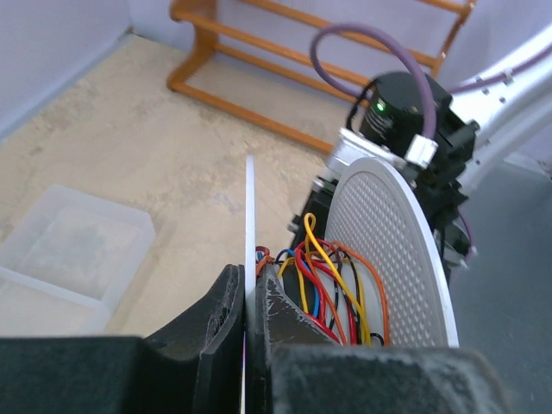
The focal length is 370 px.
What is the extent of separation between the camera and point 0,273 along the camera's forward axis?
50.6 centimetres

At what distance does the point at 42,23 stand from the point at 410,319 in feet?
2.818

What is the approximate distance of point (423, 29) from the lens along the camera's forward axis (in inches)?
26.16

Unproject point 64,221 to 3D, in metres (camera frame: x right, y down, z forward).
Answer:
(-0.344, 0.023, 0.594)

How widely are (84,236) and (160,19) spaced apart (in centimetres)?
59.5

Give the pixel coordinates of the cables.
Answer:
[333,285]

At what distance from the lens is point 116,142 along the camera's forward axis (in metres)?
0.702

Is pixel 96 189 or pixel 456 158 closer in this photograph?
pixel 456 158

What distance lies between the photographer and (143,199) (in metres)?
0.636

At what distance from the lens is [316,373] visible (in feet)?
0.103

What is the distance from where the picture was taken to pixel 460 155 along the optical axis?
0.376m

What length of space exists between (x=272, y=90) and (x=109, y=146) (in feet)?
1.188

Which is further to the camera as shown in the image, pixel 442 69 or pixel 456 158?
pixel 442 69

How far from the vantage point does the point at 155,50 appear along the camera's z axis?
87.9 centimetres

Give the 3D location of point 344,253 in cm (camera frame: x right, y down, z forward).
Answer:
(3.7, 2.5, 20.3)

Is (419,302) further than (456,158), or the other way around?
(456,158)

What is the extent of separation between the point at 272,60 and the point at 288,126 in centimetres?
19.8

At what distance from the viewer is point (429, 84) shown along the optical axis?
12.68 inches
